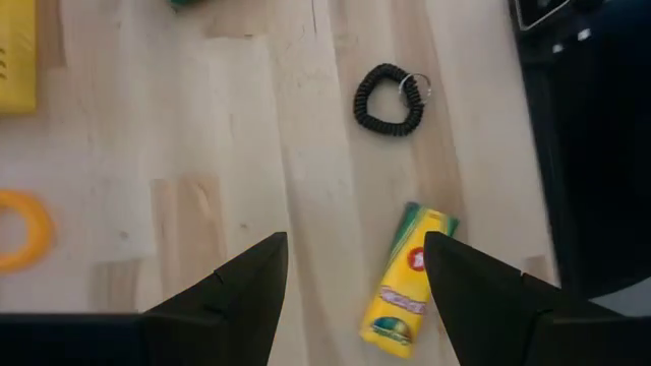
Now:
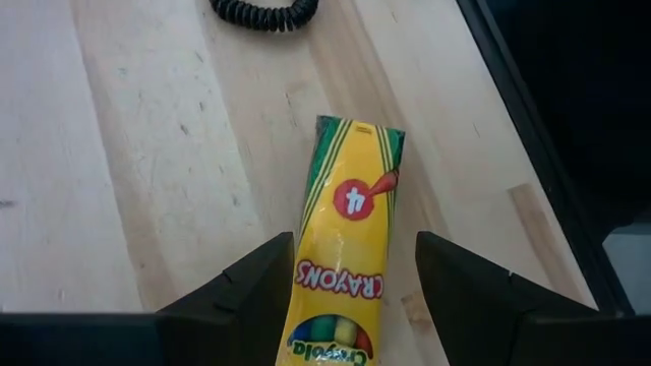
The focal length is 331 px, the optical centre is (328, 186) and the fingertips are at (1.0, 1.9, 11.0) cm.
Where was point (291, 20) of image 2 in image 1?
[401, 131]
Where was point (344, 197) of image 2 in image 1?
[413, 256]
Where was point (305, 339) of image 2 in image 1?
[379, 326]
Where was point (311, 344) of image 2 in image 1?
[381, 329]
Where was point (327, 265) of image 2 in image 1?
[397, 292]
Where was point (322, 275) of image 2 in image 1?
[394, 296]
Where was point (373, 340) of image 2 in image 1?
[414, 334]
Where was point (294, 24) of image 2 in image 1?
[403, 133]
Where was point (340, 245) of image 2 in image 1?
[406, 283]
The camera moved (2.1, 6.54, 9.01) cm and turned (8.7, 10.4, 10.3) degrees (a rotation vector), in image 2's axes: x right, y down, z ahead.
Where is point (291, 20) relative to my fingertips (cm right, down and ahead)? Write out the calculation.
In image 1: (401, 131)
Lens distortion: small
With the camera's turn undone = (401, 131) rotated by (-8.7, -10.4, -10.3) degrees = (333, 176)
Shift in y = 176 − 20 = 156 px
Pixels from centre = 176 − 186 = -10 px
Depth = (focal length × move down − pixels from centre × move ahead) ÷ shift = (331 × 6.54 − (-10) × 9.01) ÷ 156 = (2164.74 − (-90.1)) ÷ 156 = 2254.84 ÷ 156 = 14.5 cm
Right of the camera = (x − centre x) × depth ÷ focal length = (291 − 328) × 14.5 ÷ 331 = -1.6 cm
Down from the camera = (y − centre y) × depth ÷ focal length = (20 − 186) × 14.5 ÷ 331 = -7.3 cm
From the fingertips = (right, down, depth) − fingertips = (-1.6, -7.3, 14.5) − (1.0, 1.9, 11.0) = (-2.6, -9.2, 3.5) cm
Would the fingertips close on that exact spot? no
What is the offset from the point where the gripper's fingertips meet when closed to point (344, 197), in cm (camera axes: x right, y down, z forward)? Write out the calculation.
In image 1: (413, 256)
Lens distortion: small
With the camera's turn undone = (413, 256) rotated by (-8.7, -10.4, -10.3) degrees = (369, 296)
Shift in y = 296 − 197 = 99 px
Pixels from centre = 296 − 186 = 110 px
Depth = (focal length × move down − pixels from centre × move ahead) ÷ shift = (331 × 6.54 − 110 × 9.01) ÷ 99 = (2164.74 − 991.1) ÷ 99 = 1173.64 ÷ 99 = 11.9 cm
Right of the camera = (x − centre x) × depth ÷ focal length = (344 − 328) × 11.9 ÷ 331 = 0.6 cm
Down from the camera = (y − centre y) × depth ÷ focal length = (197 − 186) × 11.9 ÷ 331 = 0.4 cm
From the fingertips = (right, down, depth) − fingertips = (0.6, 0.4, 11.9) − (1.0, 1.9, 11.0) = (-0.4, -1.5, 0.9) cm
Would the fingertips close on that exact spot? maybe
